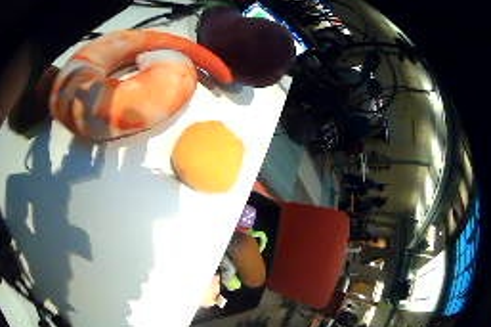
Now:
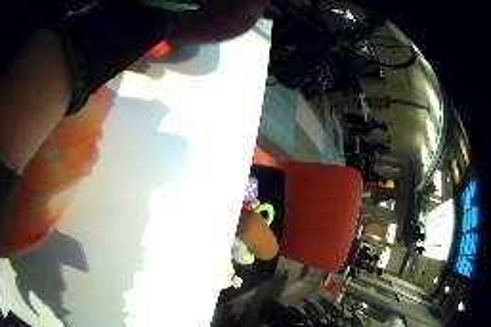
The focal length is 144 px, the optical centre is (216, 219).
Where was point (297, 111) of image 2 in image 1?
[299, 166]
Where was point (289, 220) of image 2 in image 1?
[278, 256]
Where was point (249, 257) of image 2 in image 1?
[235, 282]
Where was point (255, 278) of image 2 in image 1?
[238, 306]
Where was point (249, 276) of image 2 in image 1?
[232, 303]
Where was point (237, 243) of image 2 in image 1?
[226, 264]
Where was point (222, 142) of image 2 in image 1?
[243, 148]
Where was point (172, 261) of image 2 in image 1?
[188, 217]
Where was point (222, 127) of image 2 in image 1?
[245, 139]
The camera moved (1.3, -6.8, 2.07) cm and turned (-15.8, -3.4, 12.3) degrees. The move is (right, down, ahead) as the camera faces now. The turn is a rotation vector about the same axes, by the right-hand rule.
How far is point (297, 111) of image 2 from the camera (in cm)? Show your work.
Same point in image 1: (299, 166)
Lens distortion: too large to triangulate
Depth ≈ 139.8 cm
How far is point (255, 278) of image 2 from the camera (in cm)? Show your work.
Same point in image 1: (238, 306)
Lens distortion: too large to triangulate
Depth ≈ 50.2 cm
